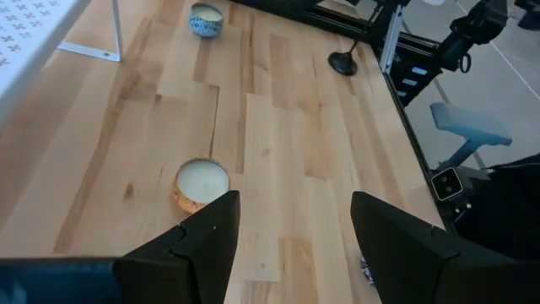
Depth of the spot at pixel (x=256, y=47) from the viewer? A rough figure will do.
about 560 millimetres

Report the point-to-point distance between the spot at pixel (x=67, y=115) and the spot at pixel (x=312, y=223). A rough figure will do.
about 344 millimetres

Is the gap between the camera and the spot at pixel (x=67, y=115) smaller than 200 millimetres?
no

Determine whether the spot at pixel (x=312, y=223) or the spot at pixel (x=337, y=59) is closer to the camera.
the spot at pixel (x=312, y=223)

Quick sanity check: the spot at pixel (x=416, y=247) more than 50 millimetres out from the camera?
yes

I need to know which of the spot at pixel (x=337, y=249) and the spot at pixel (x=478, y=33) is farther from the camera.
the spot at pixel (x=478, y=33)

